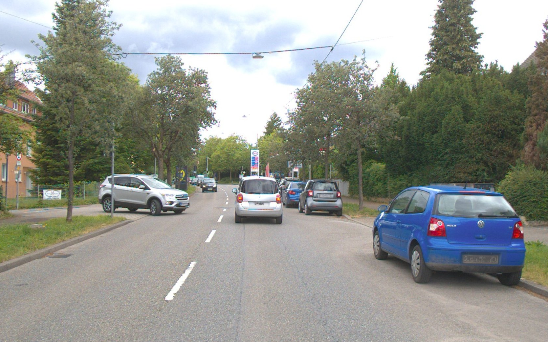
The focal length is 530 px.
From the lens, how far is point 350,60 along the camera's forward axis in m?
25.7

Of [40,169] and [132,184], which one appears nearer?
[132,184]

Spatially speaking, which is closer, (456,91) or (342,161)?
(456,91)

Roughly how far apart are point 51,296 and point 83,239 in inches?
269

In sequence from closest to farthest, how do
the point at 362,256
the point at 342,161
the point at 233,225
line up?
1. the point at 362,256
2. the point at 233,225
3. the point at 342,161

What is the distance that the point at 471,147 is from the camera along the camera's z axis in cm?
2207

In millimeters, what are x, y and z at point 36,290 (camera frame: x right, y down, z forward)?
(-3357, 1616, 7495)

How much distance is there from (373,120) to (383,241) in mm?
13784

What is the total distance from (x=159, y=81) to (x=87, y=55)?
22019 mm

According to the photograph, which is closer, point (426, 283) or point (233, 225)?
point (426, 283)

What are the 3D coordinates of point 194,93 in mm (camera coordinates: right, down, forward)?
(-6068, -5642, 40530)

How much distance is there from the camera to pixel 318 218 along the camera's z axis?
2098 cm

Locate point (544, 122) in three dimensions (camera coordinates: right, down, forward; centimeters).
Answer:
(900, -153, 1762)

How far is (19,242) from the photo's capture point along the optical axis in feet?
37.7

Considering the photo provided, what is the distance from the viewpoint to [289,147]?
43644 millimetres

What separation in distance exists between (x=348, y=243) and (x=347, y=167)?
28.0 meters

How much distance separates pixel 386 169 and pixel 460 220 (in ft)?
79.2

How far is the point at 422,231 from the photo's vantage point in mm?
8137

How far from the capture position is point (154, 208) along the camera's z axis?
23.2 meters

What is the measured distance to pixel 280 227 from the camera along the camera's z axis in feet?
54.2

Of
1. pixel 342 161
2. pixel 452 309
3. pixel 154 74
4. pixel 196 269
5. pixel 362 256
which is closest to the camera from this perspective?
pixel 452 309

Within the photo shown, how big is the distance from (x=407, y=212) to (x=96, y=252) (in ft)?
21.4

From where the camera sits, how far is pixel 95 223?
16741mm
